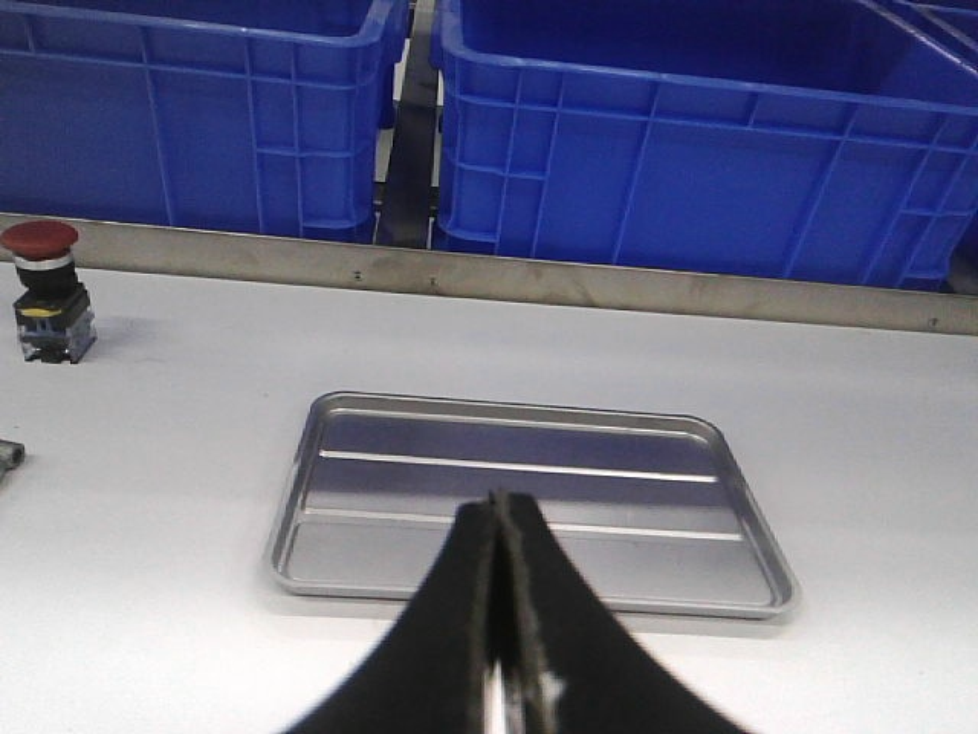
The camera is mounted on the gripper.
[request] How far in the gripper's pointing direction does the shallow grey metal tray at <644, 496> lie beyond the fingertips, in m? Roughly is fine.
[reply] 0.25 meters
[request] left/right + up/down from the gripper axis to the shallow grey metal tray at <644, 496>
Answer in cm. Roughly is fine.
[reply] right 8 centimeters, down 14 centimeters
